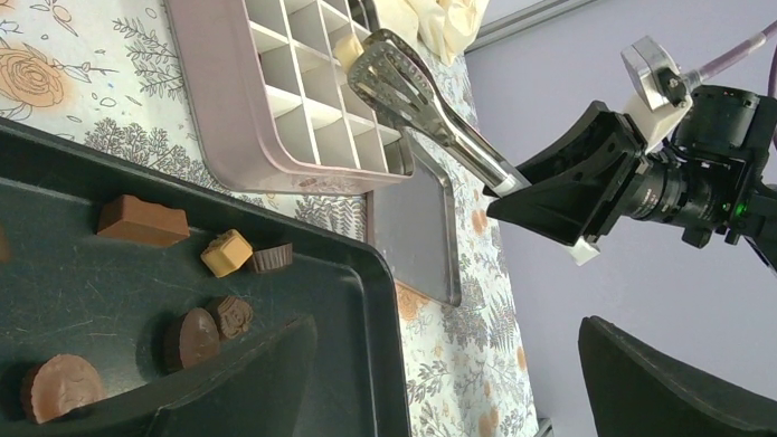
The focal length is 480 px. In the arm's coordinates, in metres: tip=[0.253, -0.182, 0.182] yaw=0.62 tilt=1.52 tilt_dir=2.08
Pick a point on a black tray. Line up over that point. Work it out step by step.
Black tray: at (87, 291)
Where the gripper would land: (102, 398)
Error right in the image ~ -0.026 m
Error up in the image ~ 0.042 m
Image right, in the arm's axes = (cos(yaw), sin(yaw)) = (cos(0.62), sin(0.62)) = (0.814, 0.581)
Image up, in the arm's axes = (-sin(yaw), cos(yaw)) = (-0.581, 0.814)
Move = error right * image right + error up * image up = -0.026 * (0.814, 0.581) + 0.042 * (-0.581, 0.814) = (-0.046, 0.019) m
Goal = tip + move = (0.253, -0.182) + (-0.046, 0.019) = (0.207, -0.163) m
Distance to move = sqrt((-0.046)**2 + 0.019**2) = 0.050 m
Lined up already (within 0.02 m)? 0.050 >= 0.02, so no
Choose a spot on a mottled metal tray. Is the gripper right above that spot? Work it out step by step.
Mottled metal tray: at (414, 237)
Where the gripper would land: (102, 398)
Error right in the image ~ 0.241 m
Error up in the image ~ 0.246 m
Image right, in the arm's axes = (cos(yaw), sin(yaw)) = (cos(0.62), sin(0.62)) = (0.814, 0.581)
Image up, in the arm's axes = (-sin(yaw), cos(yaw)) = (-0.581, 0.814)
Move = error right * image right + error up * image up = 0.241 * (0.814, 0.581) + 0.246 * (-0.581, 0.814) = (0.053, 0.340) m
Goal = tip + move = (0.253, -0.182) + (0.053, 0.340) = (0.306, 0.158) m
Distance to move = sqrt(0.053**2 + 0.340**2) = 0.344 m
Lined up (within 0.02 m)? 0.344 >= 0.02, so no
